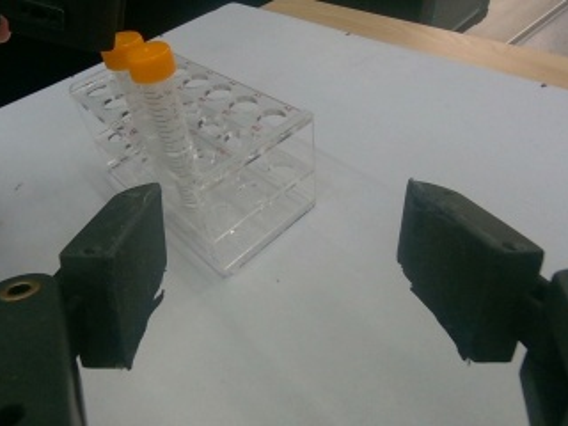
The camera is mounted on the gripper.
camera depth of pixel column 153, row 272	9 centimetres
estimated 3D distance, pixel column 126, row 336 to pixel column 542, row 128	32 centimetres
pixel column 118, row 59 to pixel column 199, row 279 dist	13 centimetres
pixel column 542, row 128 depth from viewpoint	30 centimetres
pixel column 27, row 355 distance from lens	5 centimetres
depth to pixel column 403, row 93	34 centimetres
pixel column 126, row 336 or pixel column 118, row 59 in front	pixel column 126, row 336
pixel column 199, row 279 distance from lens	23 centimetres
